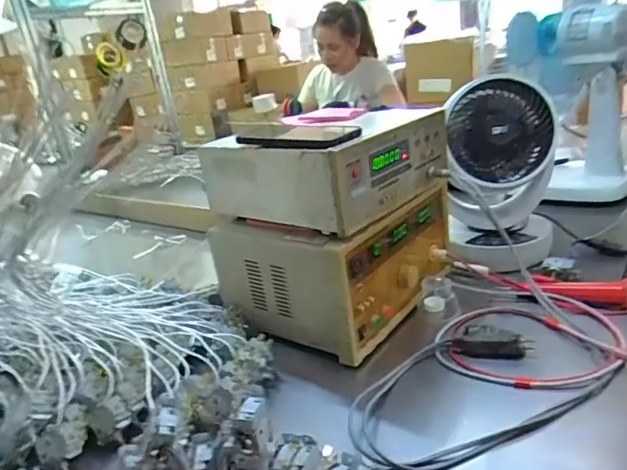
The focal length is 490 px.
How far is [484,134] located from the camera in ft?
2.836

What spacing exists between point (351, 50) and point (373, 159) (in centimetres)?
156.0

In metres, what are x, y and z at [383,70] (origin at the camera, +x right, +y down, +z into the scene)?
(0.345, -0.816, 2.427)

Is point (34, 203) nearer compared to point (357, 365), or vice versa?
point (357, 365)

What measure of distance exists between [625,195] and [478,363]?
2.262 ft

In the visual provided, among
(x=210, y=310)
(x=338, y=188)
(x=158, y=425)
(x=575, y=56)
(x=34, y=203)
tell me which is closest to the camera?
(x=158, y=425)

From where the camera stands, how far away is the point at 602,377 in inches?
22.03

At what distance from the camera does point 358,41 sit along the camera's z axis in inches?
81.59

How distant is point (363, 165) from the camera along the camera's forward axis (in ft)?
2.000

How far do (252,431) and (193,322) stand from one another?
0.898 feet

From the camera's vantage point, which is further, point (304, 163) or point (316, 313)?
point (316, 313)

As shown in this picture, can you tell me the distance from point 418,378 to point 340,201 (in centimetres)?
24.7

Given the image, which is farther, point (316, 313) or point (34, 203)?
point (34, 203)

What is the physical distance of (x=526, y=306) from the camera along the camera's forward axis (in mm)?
737

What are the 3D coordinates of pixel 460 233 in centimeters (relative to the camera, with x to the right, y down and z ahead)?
(26.7, -0.4, 89.1)

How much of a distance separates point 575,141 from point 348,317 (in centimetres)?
92.4

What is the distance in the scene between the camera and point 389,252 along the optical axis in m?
0.709

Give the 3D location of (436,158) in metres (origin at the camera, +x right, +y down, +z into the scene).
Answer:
(0.188, -0.117, 0.749)

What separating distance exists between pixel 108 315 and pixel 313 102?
192.5cm

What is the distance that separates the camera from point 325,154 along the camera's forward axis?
1.859ft

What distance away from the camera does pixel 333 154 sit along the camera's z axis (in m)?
0.567

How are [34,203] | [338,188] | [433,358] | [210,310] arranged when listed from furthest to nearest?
[34,203], [210,310], [433,358], [338,188]

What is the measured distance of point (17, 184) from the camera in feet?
5.744
